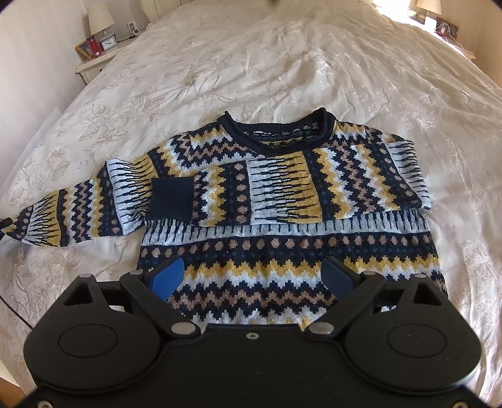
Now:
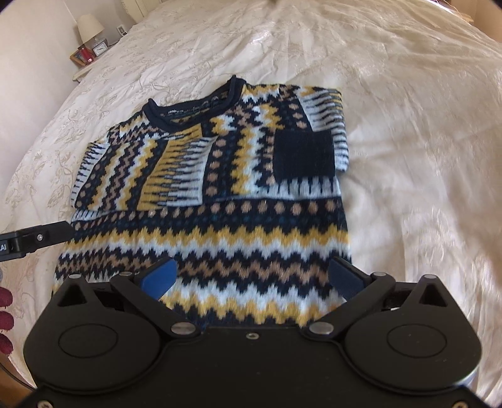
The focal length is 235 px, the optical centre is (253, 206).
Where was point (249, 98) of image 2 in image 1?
[342, 135]
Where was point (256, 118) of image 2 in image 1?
[355, 157]
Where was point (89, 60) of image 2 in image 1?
[97, 54]
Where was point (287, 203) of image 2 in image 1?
[398, 236]
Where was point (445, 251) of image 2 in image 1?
[485, 267]
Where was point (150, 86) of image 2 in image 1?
[213, 95]
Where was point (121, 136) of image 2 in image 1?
[193, 147]
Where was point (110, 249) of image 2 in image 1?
[234, 283]
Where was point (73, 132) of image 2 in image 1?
[107, 131]
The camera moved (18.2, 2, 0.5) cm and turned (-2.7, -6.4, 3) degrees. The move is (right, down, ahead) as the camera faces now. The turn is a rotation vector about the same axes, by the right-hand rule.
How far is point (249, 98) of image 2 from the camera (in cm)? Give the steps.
In image 1: (342, 135)
Lens distortion: too large to triangulate
Depth ≈ 32.5 cm
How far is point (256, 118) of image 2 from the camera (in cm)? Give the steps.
In image 1: (355, 157)
Lens distortion: too large to triangulate
Depth ≈ 30.3 cm
